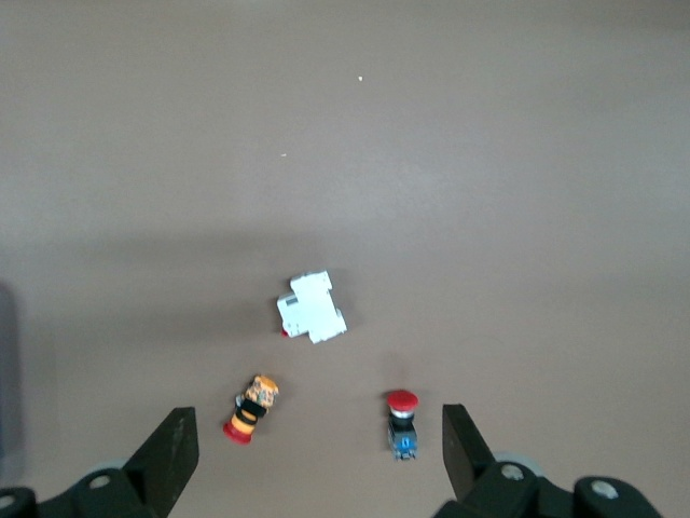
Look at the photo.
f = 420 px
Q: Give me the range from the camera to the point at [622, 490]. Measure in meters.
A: 0.093 meters
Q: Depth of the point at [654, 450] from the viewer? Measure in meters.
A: 0.578 meters
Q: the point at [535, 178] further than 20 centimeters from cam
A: yes
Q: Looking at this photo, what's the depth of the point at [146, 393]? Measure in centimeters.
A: 50.6 centimeters
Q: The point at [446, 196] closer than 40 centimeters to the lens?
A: no
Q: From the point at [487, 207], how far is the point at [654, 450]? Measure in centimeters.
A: 42.1 centimeters
